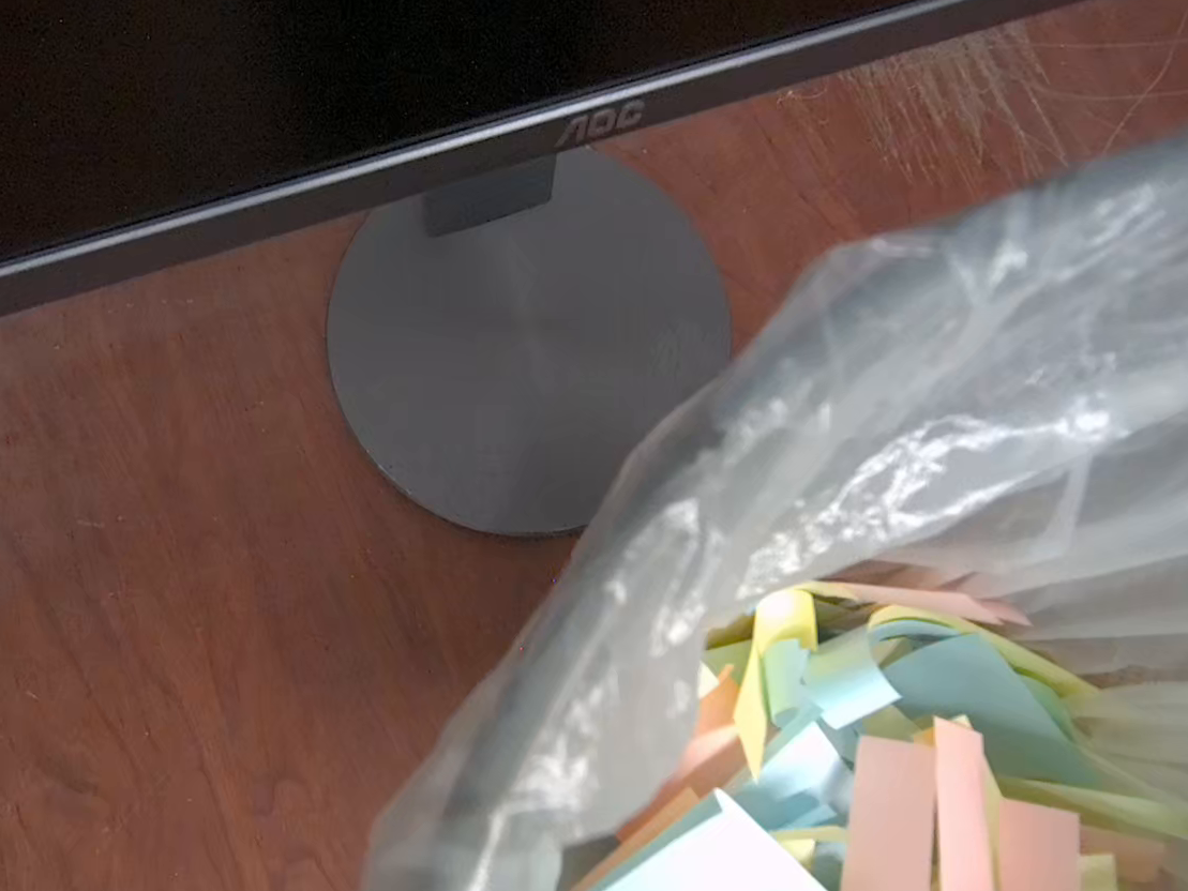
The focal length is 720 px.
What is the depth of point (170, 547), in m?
0.334
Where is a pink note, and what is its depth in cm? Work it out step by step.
Position in the image: (886, 879)
Opposite edges: (842, 874), (930, 885)
Size in the image = sqrt((930 - 842)^2 + (885 - 874)^2) = 89 px
Real size ≈ 2.0 cm
Depth = focal length * real size / size in the image = 720 * 2.0 / 89 = 16.2 cm
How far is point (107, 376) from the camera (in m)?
0.349
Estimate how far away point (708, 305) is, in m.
0.346
